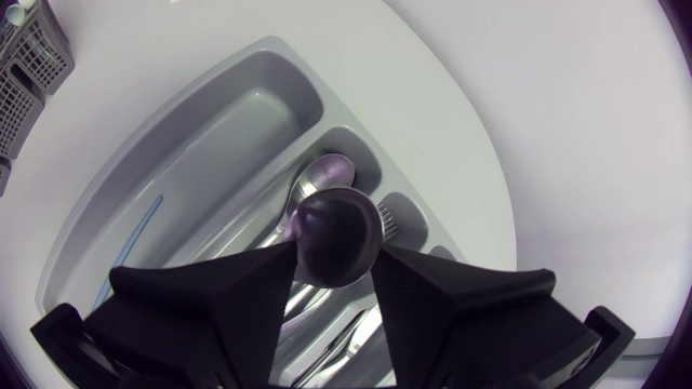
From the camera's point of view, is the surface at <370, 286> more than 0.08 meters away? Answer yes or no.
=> Yes
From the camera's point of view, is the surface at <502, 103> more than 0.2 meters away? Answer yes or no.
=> Yes
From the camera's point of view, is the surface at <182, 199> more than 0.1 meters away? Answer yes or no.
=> Yes
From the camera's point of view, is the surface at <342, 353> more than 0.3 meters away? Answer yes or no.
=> No
